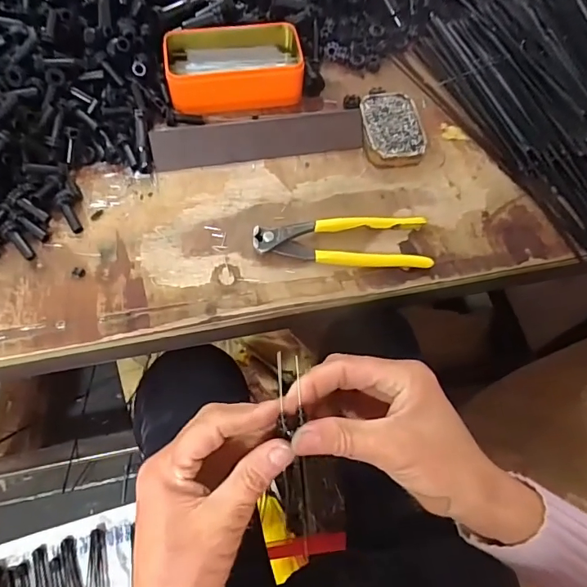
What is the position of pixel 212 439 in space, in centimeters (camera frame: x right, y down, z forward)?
(-4.6, 8.3, 26.2)

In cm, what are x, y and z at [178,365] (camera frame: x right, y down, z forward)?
(-12.4, 7.8, 49.6)

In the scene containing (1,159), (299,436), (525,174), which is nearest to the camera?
(299,436)

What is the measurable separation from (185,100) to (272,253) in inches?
7.77

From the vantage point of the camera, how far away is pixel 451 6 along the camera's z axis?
1.831 ft

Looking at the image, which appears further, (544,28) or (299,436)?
(544,28)

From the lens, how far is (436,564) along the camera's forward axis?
1.379ft

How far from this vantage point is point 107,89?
48.4 centimetres

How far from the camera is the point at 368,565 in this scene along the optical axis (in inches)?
17.17

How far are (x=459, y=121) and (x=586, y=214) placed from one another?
16.6cm

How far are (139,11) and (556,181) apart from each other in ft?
1.593

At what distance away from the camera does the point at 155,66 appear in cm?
50.1

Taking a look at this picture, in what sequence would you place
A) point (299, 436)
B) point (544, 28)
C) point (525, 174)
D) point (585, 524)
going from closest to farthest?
point (299, 436) → point (585, 524) → point (525, 174) → point (544, 28)

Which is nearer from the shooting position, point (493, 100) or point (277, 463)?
point (277, 463)

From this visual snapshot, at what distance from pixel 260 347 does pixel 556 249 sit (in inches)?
27.60

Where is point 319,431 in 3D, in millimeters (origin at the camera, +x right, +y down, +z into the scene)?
(14, 75, 250)

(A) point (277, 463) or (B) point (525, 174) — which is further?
(B) point (525, 174)

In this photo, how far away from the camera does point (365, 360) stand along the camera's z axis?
10.71 inches

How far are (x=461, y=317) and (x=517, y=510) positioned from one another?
0.918 metres

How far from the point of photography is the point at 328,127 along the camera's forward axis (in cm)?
48.5

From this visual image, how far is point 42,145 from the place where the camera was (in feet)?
1.463

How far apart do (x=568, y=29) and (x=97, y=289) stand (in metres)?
0.582

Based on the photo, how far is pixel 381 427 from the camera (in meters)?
0.256
